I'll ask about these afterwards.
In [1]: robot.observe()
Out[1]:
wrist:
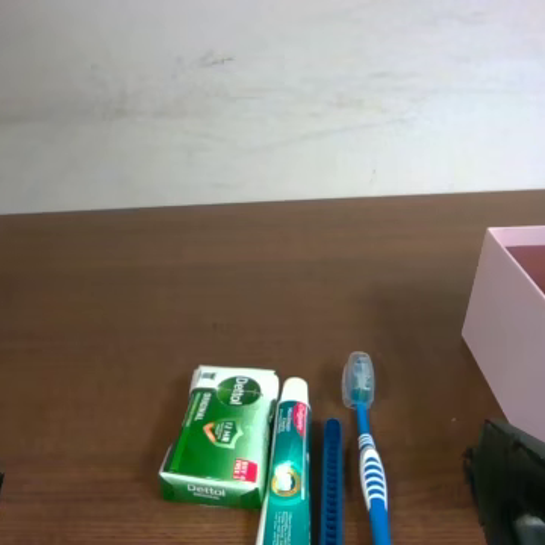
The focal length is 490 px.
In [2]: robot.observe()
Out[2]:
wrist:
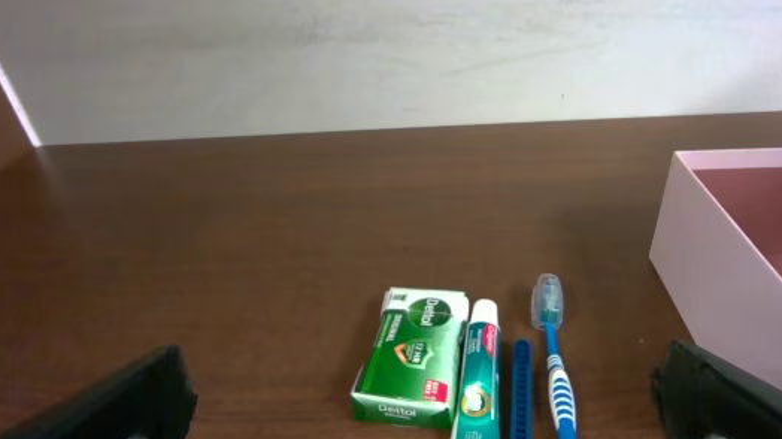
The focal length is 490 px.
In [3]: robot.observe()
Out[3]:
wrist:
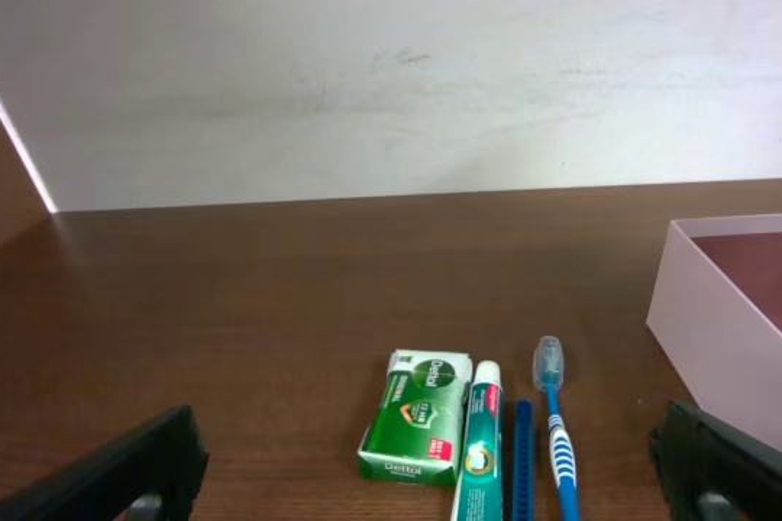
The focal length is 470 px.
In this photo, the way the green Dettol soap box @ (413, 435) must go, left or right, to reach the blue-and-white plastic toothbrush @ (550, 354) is right.
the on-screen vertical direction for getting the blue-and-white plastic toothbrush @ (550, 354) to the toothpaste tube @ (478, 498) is down
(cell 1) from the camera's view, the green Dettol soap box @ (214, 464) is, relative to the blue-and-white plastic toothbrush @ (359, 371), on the left.
